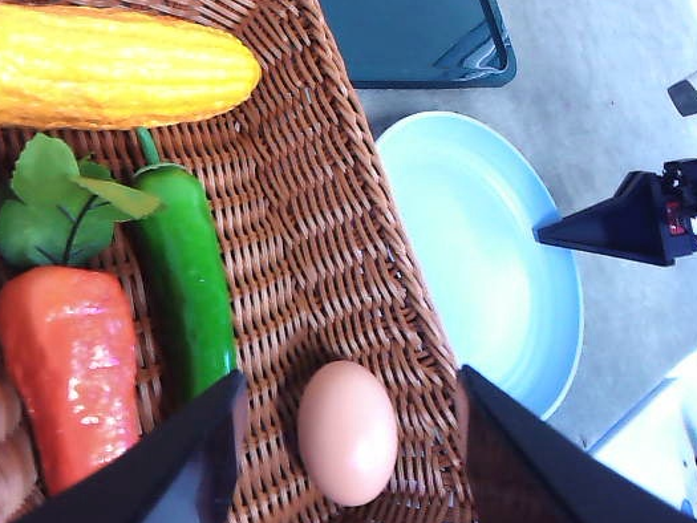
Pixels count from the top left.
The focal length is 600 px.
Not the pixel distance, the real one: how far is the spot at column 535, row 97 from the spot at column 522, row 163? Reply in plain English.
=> That's roughly 11.8 centimetres.
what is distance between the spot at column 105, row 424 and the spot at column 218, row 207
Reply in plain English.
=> Around 11.8 centimetres.
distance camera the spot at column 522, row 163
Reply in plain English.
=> About 43.6 centimetres.
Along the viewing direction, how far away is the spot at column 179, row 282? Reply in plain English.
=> It's 23.9 centimetres away.
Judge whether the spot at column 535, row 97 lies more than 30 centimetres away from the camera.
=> yes
